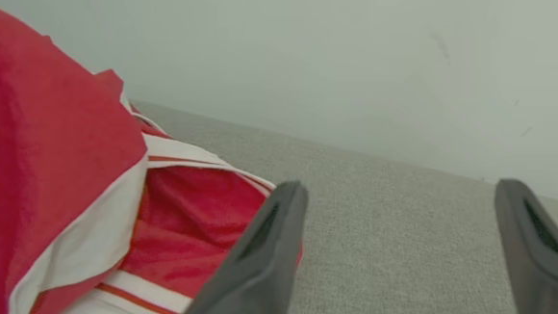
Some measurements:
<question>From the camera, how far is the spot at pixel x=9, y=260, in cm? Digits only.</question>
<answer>19.8</answer>
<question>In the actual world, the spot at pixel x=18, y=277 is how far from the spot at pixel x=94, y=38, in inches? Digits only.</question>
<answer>19.2</answer>
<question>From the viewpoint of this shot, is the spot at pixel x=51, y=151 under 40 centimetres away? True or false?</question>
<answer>True</answer>
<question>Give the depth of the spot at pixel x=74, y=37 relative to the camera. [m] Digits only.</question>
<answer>0.632</answer>
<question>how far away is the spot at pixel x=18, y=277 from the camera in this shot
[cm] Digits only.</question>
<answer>19.6</answer>
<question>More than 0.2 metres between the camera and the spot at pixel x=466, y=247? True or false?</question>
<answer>True</answer>
